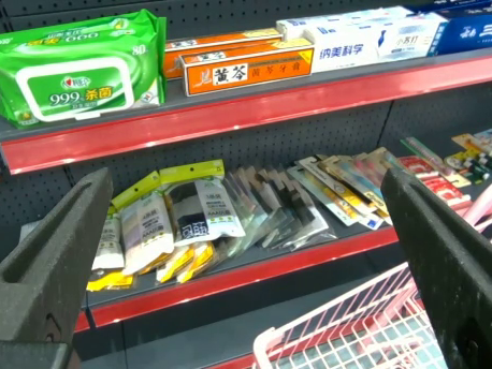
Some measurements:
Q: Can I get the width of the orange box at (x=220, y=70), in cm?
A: roughly 4.8 centimetres
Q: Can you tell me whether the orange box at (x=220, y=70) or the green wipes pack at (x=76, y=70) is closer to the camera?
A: the green wipes pack
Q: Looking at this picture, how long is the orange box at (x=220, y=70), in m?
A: roughly 0.176 metres
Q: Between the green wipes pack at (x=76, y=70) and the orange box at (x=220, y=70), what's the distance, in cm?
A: roughly 17.6 centimetres
